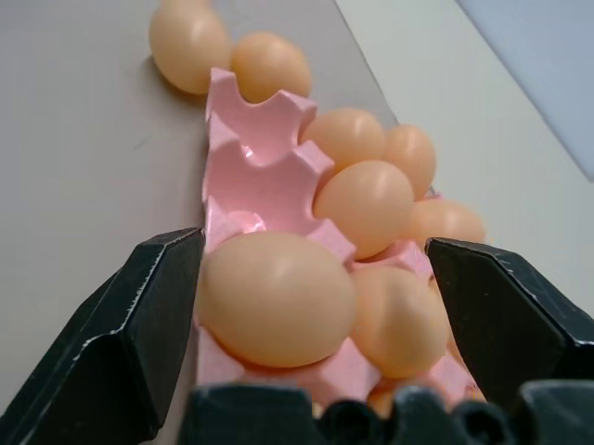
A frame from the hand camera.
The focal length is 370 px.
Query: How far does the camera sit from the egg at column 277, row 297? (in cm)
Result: approximately 10.0 cm
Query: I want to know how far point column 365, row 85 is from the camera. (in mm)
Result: approximately 289 mm
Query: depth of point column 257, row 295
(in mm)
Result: approximately 99 mm
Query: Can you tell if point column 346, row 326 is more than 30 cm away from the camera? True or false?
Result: false
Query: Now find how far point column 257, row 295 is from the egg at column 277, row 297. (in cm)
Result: approximately 0.6 cm
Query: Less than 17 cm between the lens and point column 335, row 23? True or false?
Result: false
